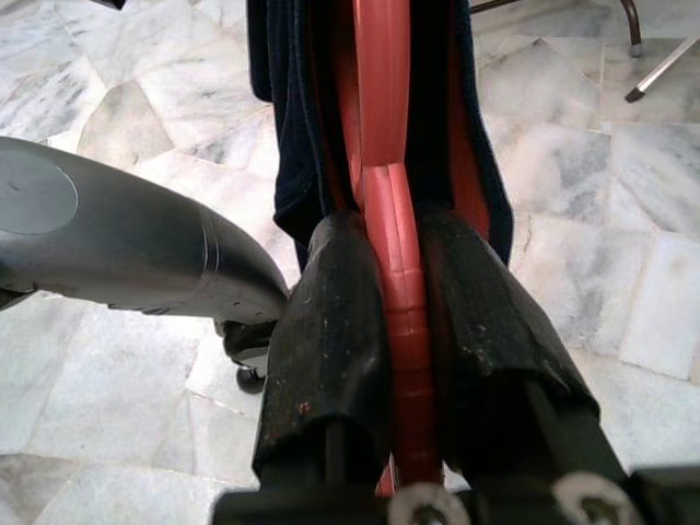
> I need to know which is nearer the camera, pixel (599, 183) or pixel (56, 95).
pixel (599, 183)
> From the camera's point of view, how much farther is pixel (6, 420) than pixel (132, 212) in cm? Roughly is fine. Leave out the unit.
59
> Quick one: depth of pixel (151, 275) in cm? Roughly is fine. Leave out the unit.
28
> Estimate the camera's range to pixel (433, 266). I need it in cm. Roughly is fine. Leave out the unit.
7
